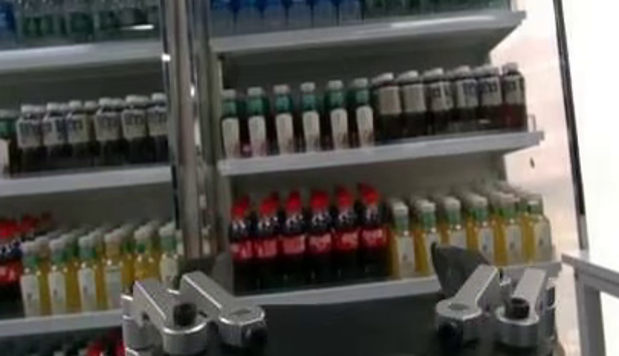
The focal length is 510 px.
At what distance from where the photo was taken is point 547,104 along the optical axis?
69.09 inches

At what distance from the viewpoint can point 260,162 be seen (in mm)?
1327

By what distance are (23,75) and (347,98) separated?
935mm

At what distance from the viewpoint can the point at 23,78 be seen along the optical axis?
4.863ft

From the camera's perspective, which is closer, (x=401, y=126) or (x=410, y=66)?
(x=401, y=126)

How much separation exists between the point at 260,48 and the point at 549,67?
3.496 ft

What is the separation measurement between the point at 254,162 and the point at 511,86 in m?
0.725

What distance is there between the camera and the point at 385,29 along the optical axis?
4.465ft

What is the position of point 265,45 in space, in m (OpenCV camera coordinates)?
(-0.121, -0.365, 1.377)

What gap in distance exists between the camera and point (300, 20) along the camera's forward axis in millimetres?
1408

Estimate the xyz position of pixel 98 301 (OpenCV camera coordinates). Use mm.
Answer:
(-541, 316, 1329)

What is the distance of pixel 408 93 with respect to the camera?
1360mm

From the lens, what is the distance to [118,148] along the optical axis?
1.373 m

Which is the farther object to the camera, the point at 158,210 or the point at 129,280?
the point at 158,210

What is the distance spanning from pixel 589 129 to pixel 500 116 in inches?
30.83

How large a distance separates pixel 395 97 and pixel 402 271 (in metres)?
0.463

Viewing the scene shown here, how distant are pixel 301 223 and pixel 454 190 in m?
0.529

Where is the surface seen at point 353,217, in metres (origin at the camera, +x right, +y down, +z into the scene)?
(0.117, 0.103, 1.344)

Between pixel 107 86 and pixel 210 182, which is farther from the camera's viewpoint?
pixel 107 86

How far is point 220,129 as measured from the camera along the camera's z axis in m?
1.372

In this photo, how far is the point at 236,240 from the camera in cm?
133.4
